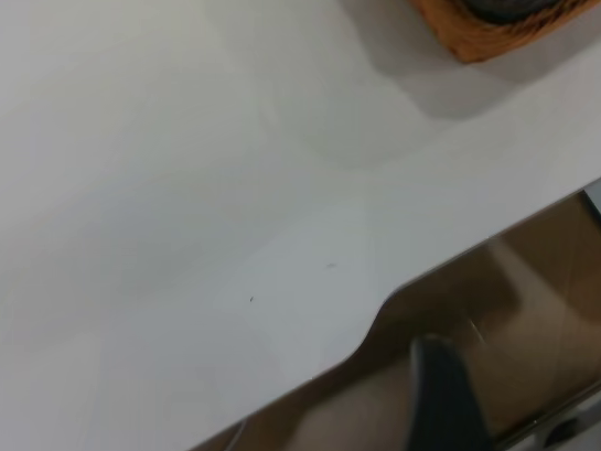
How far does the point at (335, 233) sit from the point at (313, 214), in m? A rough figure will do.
0.02 meters
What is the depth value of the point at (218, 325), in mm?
444 millimeters
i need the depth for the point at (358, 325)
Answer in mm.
444 millimeters
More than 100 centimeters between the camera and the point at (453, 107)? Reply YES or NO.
NO
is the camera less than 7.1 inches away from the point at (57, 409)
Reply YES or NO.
NO
